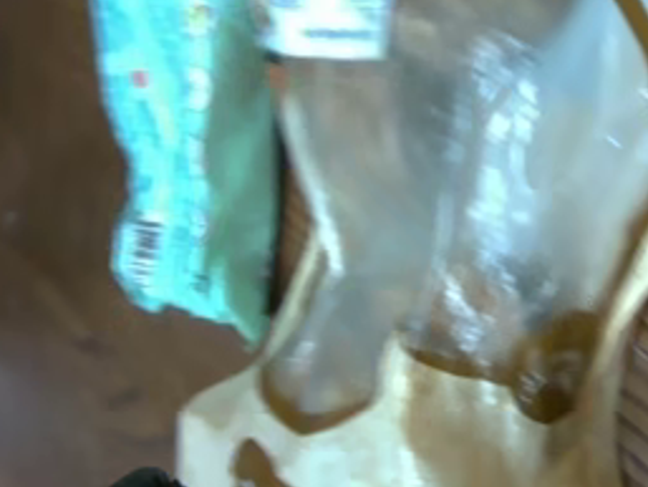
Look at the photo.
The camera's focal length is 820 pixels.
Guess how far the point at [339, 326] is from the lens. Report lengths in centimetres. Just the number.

19.7

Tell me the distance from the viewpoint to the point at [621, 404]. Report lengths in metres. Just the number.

0.167

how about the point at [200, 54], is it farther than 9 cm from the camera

Yes.

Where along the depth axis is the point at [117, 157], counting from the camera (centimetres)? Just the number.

34.3

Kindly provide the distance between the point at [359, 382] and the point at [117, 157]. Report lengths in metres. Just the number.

0.194

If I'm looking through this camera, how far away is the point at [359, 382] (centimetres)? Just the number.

18.1

